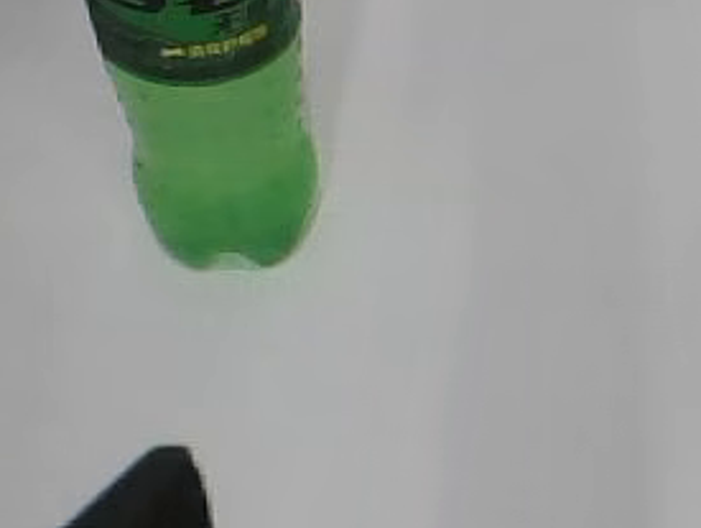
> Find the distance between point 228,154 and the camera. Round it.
approximately 15 inches
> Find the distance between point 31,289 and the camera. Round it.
approximately 17 inches
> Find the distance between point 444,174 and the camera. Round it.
approximately 18 inches
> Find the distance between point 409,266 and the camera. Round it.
approximately 17 inches
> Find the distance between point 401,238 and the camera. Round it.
approximately 17 inches
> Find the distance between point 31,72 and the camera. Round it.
approximately 19 inches
